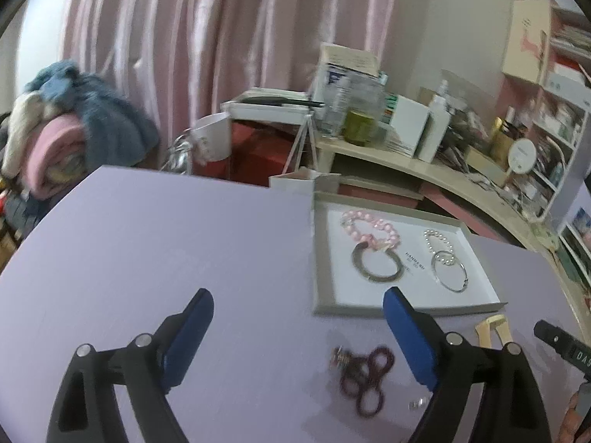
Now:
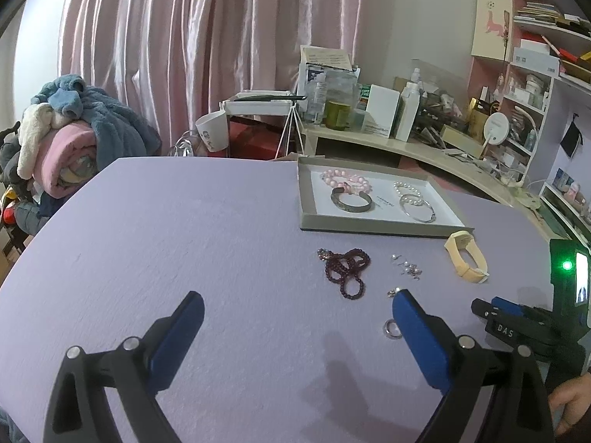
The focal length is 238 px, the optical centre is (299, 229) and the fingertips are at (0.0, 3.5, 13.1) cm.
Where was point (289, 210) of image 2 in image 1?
[300, 273]
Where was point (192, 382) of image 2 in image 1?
out of view
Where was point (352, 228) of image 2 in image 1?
[377, 312]
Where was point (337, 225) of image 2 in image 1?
[359, 311]
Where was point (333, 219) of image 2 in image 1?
[356, 308]
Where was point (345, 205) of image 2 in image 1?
[371, 275]
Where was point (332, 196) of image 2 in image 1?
[353, 256]
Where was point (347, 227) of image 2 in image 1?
[372, 314]
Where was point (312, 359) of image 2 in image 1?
out of view
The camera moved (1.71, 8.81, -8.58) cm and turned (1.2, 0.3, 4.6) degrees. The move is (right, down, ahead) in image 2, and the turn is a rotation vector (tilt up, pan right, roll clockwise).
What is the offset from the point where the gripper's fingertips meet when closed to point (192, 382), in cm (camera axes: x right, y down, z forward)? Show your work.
Match in image 1: out of view, so can't triangulate
Estimated depth ≈ 15.0 cm
Right of the camera ≈ -8.7 cm
Down from the camera ≈ 12.4 cm
Offset = (right, down, depth) - fingertips = (-8.7, 12.4, 15.0) - (0.0, 3.5, 13.1) = (-8.7, 8.9, 1.9) cm
Between the fingers? no
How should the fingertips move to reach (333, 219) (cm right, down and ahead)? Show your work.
Match in image 1: (356, 308)
Lens distortion: small
Without the rotation = (356, 308) rotated by (-1.2, -0.3, -4.6) degrees = (361, 309)
Shift in y = 309 - 219 = 90 px
Pixels from centre = 309 - 229 = 80 px
Depth = (focal length × move down - pixels from centre × move ahead) / shift = (238 × 8.81 - 80 × (-8.58)) / 90 = (2096.78 - (-686.4)) / 90 = 2783.18 / 90 = 30.9 cm
Right of the camera = (x - centre x) × depth / focal length = (333 - 299) × 30.9 / 238 = 4.4 cm
Down from the camera = (y - centre y) × depth / focal length = (219 - 229) × 30.9 / 238 = -1.3 cm
Offset = (right, down, depth) - fingertips = (4.4, -1.3, 30.9) - (0.0, 3.5, 13.1) = (4.4, -4.8, 17.8) cm
Between the fingers? no
